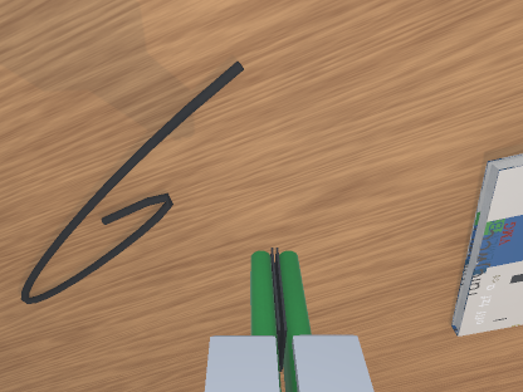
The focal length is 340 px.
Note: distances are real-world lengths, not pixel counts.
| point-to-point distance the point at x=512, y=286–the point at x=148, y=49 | 263 millimeters. |
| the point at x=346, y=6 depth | 134 millimeters. |
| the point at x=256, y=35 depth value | 137 millimeters. |
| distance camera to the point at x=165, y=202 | 176 millimeters. |
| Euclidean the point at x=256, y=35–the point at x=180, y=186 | 80 millimeters. |
